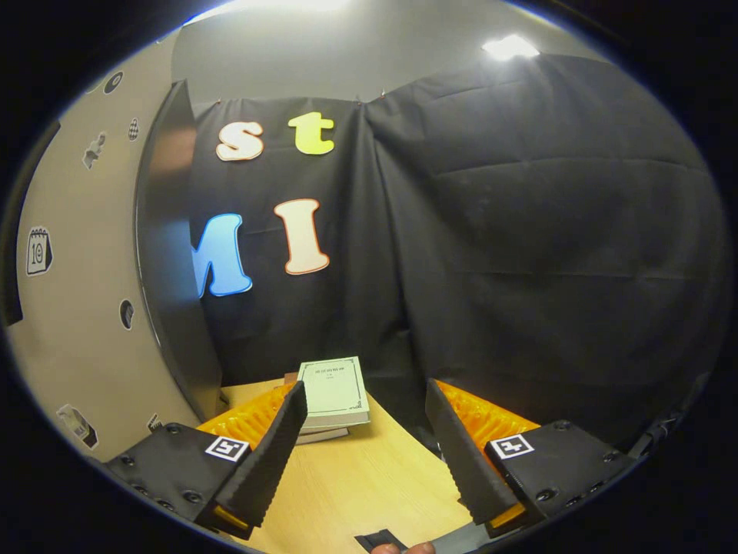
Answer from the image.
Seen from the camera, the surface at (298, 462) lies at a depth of 369 mm.
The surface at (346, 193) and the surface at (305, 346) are 714 mm apart.
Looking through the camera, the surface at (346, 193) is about 965 mm away.
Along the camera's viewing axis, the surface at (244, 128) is 749 mm out.
